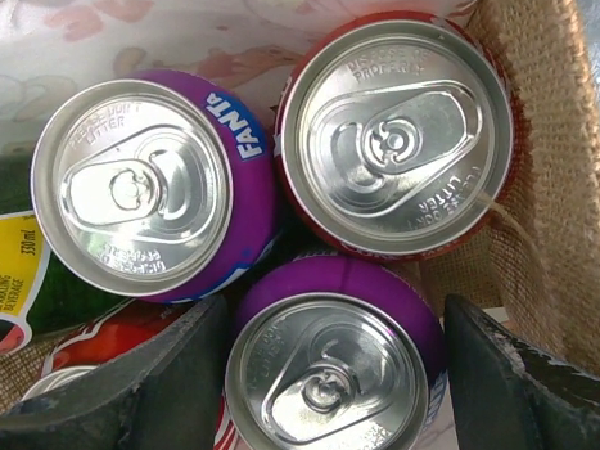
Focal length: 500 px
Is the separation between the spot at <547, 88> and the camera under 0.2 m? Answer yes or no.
yes

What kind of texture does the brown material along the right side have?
It has a coarse, woven texture like burlap.

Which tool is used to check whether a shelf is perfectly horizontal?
A spirit level

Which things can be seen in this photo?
Drink cans, woven burlap-like fabric, patterned pale material and dark gripper fingers

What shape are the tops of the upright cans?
The tops of the upright cans are round.

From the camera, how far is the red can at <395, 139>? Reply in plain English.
The red can at <395, 139> is at a depth of 0.118 m.

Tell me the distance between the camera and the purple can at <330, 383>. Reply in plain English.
The camera is separated from the purple can at <330, 383> by 0.127 m.

